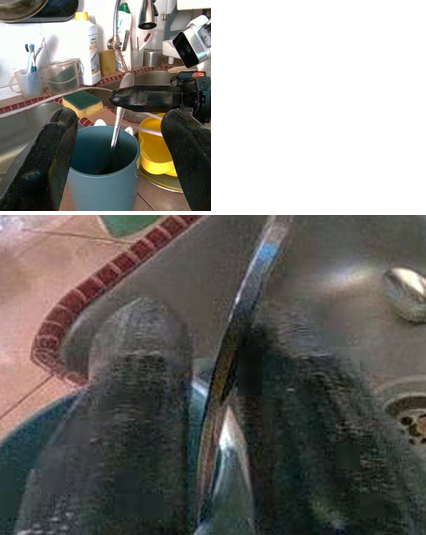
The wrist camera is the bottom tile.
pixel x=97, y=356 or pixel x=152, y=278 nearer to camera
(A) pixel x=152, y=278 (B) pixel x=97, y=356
B
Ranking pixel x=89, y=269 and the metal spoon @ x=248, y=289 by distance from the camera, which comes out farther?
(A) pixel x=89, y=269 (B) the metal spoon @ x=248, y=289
A
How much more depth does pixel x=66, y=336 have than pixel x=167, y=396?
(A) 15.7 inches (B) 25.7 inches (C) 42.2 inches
A
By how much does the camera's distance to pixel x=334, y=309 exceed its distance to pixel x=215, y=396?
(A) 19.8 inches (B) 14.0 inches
A
